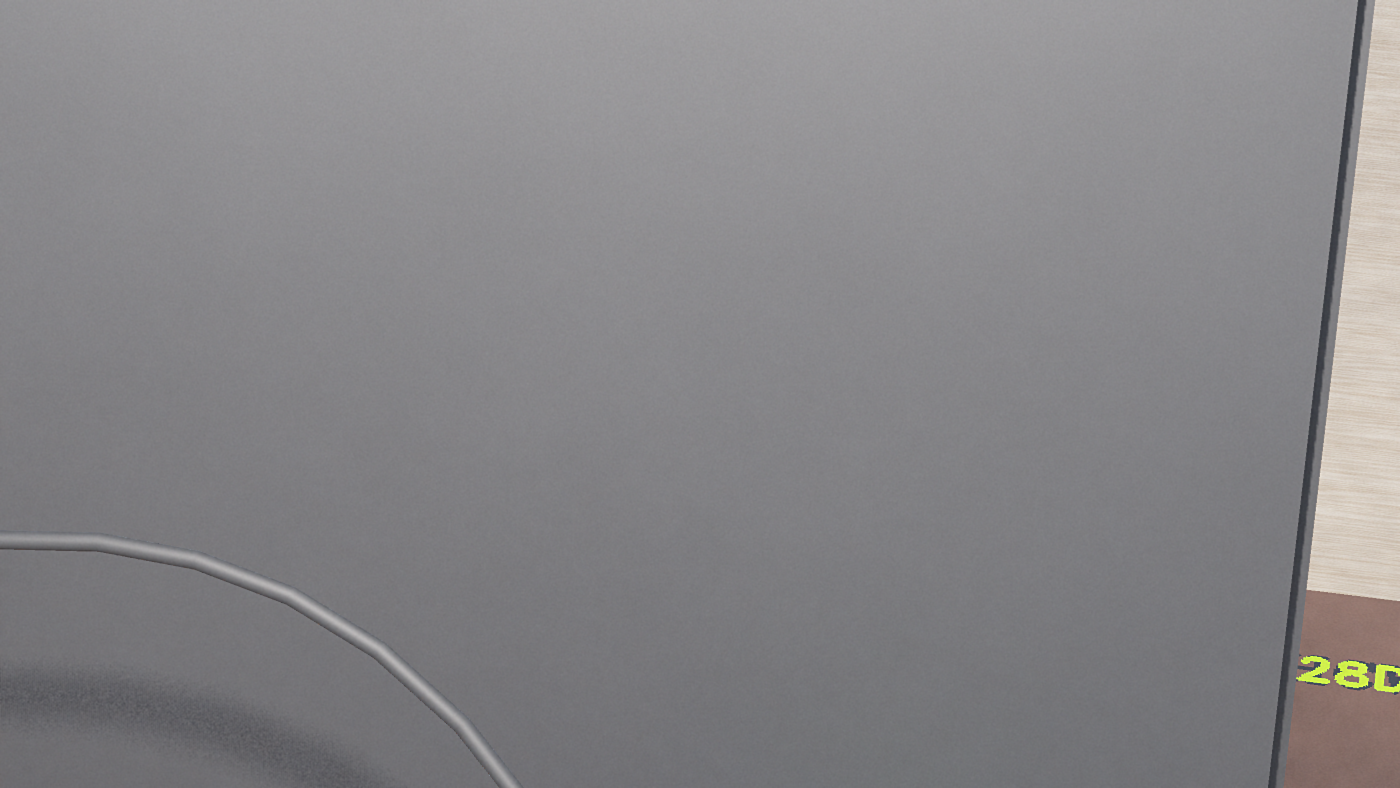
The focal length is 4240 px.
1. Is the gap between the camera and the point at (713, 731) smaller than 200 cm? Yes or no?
yes
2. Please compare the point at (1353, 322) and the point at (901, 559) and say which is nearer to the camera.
point at (901, 559)
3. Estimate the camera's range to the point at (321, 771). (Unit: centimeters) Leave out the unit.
98.7
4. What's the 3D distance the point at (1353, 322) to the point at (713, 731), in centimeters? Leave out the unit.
221.9
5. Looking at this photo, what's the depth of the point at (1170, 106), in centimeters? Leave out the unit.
86.9
